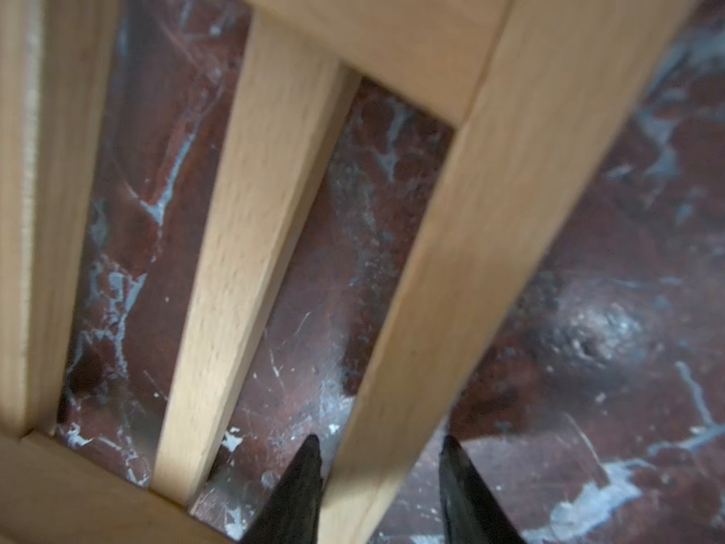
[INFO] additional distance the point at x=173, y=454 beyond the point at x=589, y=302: 0.061 metres.
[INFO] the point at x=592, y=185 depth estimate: 0.064 metres.
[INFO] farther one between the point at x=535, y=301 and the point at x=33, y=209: The point at x=33, y=209.
